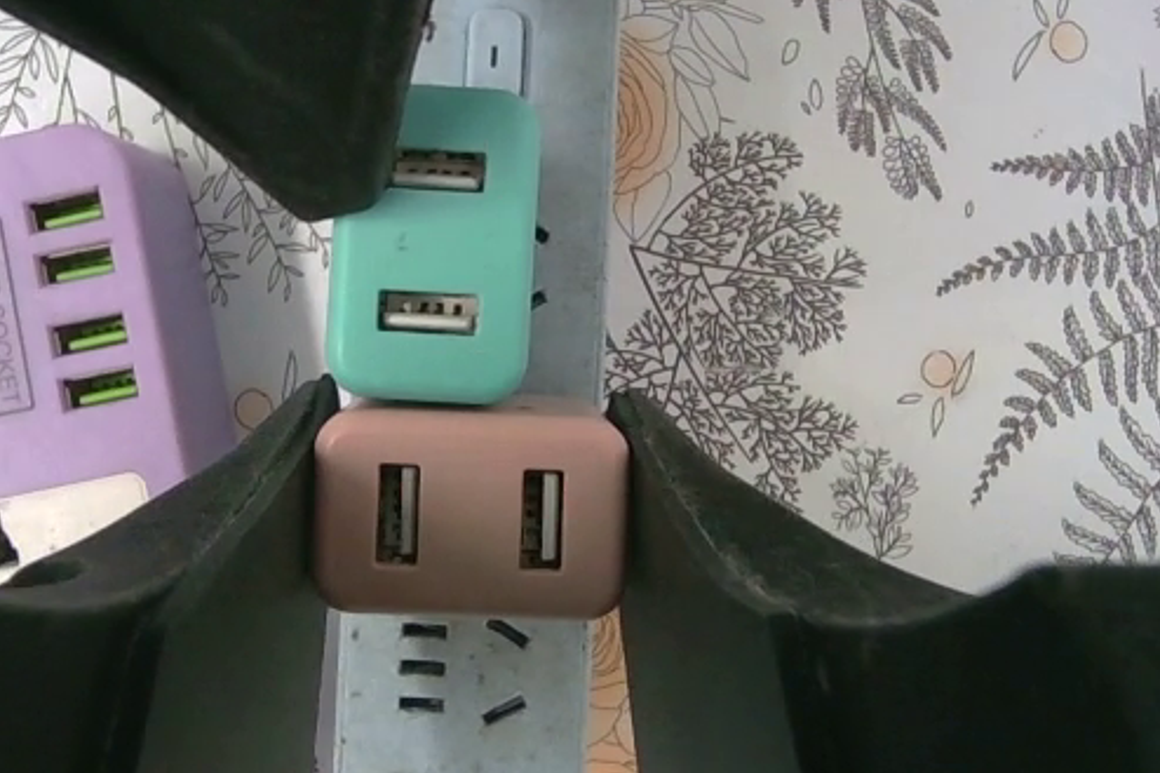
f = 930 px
To grasp the plug at pixel (x=428, y=292), what opening width is needed?
2.5 cm
